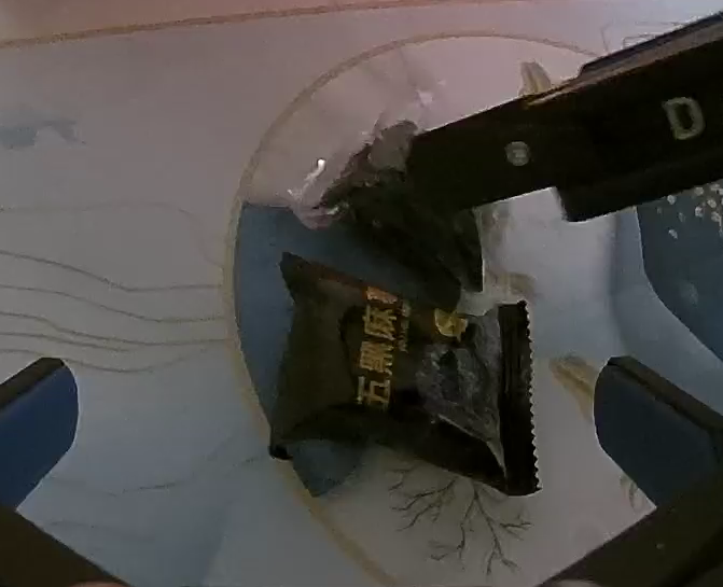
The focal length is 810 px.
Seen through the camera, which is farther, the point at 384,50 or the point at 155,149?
the point at 384,50

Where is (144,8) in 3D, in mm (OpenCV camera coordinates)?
(-81, -105, 280)

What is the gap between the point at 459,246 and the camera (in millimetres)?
230

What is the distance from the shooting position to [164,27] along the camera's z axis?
27.8cm

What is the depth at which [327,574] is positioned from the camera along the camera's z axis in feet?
0.645

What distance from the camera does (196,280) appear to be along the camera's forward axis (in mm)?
229

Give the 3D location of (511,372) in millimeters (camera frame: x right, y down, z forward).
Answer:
(40, 22, 215)

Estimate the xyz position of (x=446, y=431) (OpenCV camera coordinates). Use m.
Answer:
(0.021, 0.035, 0.199)

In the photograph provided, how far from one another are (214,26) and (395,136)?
0.296 ft

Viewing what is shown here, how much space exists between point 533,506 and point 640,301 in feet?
0.292

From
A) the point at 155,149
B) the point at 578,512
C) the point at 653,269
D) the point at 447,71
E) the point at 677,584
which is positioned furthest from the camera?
the point at 447,71

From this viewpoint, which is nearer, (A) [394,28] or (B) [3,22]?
(B) [3,22]

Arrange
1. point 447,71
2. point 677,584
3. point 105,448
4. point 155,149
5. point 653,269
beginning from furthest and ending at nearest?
point 447,71 → point 653,269 → point 155,149 → point 105,448 → point 677,584

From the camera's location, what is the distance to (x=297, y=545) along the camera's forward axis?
19.9 cm

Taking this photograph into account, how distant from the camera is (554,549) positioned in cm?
21.4

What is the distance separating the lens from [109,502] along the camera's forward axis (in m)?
0.191

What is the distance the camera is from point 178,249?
234 mm

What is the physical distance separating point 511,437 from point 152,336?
3.94 inches

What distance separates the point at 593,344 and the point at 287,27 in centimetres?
16.1

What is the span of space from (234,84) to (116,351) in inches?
4.29

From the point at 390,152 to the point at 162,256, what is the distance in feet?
0.243

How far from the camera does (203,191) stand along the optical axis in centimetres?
24.6

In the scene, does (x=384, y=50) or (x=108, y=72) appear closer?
(x=108, y=72)
